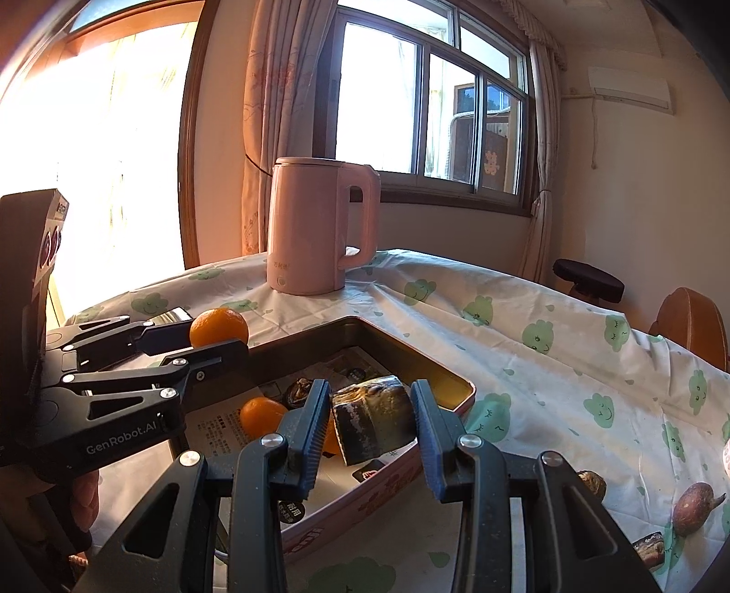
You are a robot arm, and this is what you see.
<question>Relative to point [186, 376], how far back does point [549, 420] sit?</question>
<answer>by 9.8 cm</answer>
<question>nearer the camera? point [252, 459] or point [569, 313]</question>
<answer>That's point [252, 459].</answer>
<question>How far is point [425, 89] from where the picture was taken?</question>
<answer>The camera is 113.8 cm from point [425, 89].</answer>
<question>How far off is point [139, 224] from whoever took this picture?</question>
<answer>About 77.3 cm from the camera.</answer>
<question>Distance of point [145, 296] from the lens?</question>
<answer>Somewhere near 33.9 cm.</answer>
<question>Find the real distance, not the image one, between point [549, 420] and point [252, 459].</question>
<answer>Close to 25.1 cm.</answer>
